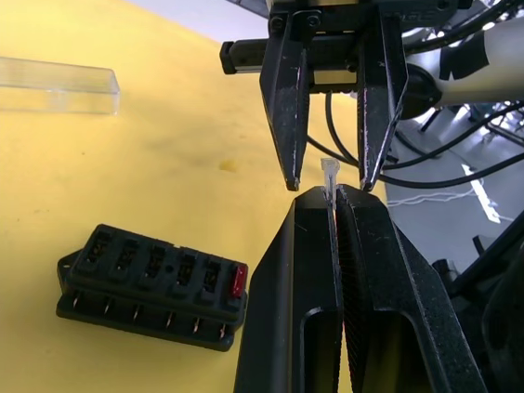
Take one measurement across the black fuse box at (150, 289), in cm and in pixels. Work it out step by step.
Real span ≈ 4.8 cm
Opposite edges: (141, 333), (161, 240)
Span in pixels = √((161 - 141)² + (333 - 240)²) = 95 px
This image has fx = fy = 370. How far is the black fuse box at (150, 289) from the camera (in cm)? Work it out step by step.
Distance = focal length · real span / span in pixels = 370 · 4.8 / 95 = 18.7 cm
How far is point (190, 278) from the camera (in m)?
0.197
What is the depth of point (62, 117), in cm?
27.7
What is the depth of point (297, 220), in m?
0.075
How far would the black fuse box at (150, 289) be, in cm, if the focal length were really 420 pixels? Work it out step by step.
Distance = focal length · real span / span in pixels = 420 · 4.8 / 95 = 21.2 cm
